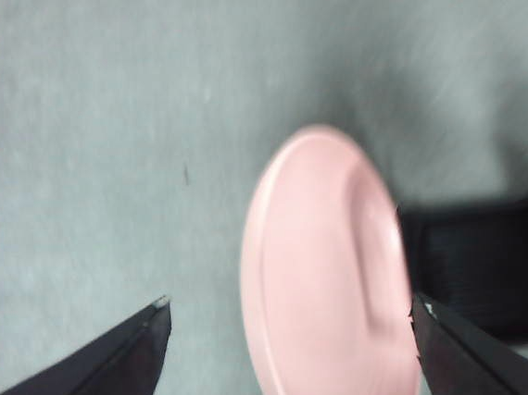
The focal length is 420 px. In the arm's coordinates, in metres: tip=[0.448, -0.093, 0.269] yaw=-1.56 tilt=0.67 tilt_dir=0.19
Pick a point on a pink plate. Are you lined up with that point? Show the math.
Pink plate: pixel (327, 281)
Going straight down, the gripper lands at: (327, 322)
Gap right in the picture: about 0.000 m
Gap up in the picture: about 0.024 m
Picture right, in the arm's axes = (cos(yaw), sin(yaw)) = (cos(-1.56), sin(-1.56)) = (0.011, -1.000)
Picture up, in the arm's axes = (-sin(yaw), cos(yaw)) = (1.000, 0.011)
Move = gap right * picture right + gap up * picture up = 0.000 * (0.011, -1.000) + 0.024 * (1.000, 0.011) = (0.024, 0.000) m
New position = tip + move = (0.448, -0.093) + (0.024, 0.000) = (0.472, -0.093) m
Distance to move = sqrt(0.024^2 + 0.000^2) = 0.024 m
Lined up (within 0.02 m)? 0.024 >= 0.02, so no
